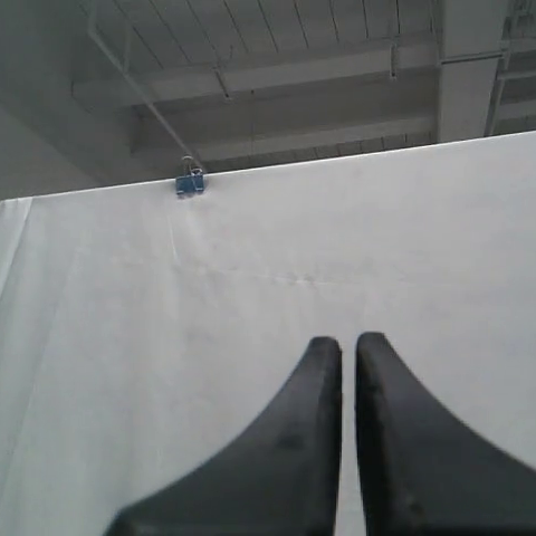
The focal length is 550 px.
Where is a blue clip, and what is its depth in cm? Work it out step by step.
Position in the image: (191, 183)
Opposite edges: (175, 183), (203, 180)
Size in pixels = √((203 − 175)² + (183 − 180)²) = 28 px
Physical size ≈ 4.9 cm
Depth = focal length × physical size / size in pixels = 550 × 4.9 / 28 = 96.2 cm
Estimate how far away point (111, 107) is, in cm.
324.6
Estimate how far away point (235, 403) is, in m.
0.853
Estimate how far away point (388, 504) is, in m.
0.066
